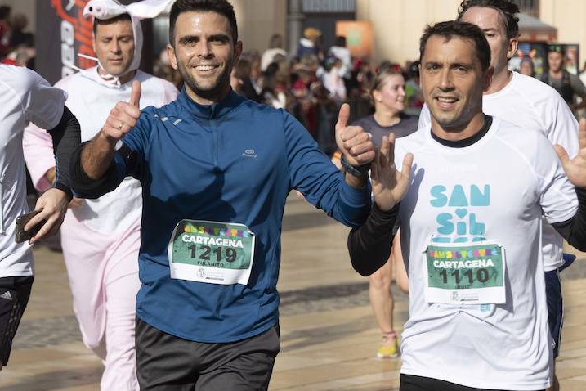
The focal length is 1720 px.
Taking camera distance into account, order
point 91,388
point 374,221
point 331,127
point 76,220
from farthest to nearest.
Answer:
point 331,127, point 91,388, point 76,220, point 374,221

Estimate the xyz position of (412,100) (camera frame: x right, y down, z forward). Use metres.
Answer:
(2.12, -1.69, 30.75)

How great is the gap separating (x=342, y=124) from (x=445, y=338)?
0.68 metres

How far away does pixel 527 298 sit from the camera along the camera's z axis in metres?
4.76

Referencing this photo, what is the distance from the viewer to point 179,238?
195 inches

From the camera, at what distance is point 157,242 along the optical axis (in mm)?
5011

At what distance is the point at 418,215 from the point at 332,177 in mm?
292

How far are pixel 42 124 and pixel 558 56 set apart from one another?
9.62 meters

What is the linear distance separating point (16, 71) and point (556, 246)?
193 cm

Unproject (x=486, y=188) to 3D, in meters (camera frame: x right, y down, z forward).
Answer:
(0.52, -0.02, 4.70)

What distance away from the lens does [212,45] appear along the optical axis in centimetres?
494

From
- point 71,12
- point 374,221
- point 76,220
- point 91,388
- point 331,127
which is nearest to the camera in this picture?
point 374,221

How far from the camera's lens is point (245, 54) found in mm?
32451

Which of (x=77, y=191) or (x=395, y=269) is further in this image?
(x=395, y=269)

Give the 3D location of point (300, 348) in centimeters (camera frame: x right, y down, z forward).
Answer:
(4, 93, 1055)

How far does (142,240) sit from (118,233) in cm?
222

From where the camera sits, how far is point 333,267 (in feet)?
50.0

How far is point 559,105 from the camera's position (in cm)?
617

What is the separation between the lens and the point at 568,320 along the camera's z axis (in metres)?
11.7

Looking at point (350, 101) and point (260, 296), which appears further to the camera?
point (350, 101)

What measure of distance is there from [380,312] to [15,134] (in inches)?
186

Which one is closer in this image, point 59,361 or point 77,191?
point 77,191

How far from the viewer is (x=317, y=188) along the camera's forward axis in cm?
490
